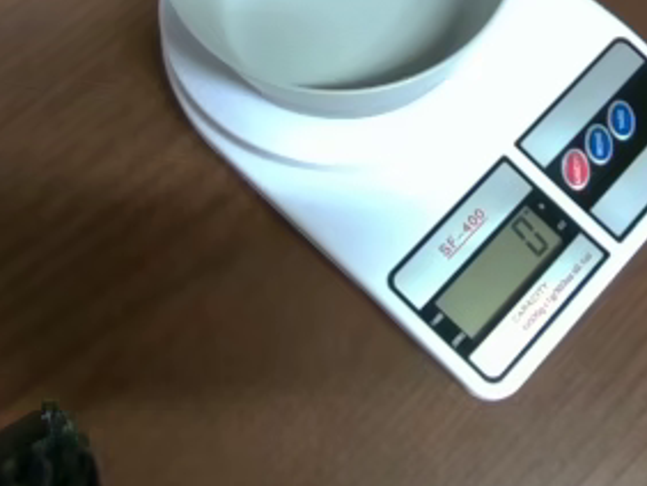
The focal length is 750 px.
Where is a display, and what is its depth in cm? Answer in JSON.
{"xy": [524, 246], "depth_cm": 28.0}
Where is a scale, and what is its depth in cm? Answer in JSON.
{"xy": [482, 198], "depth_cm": 28.2}
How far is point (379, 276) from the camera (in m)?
0.271
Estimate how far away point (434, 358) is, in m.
0.283
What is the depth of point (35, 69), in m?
0.317
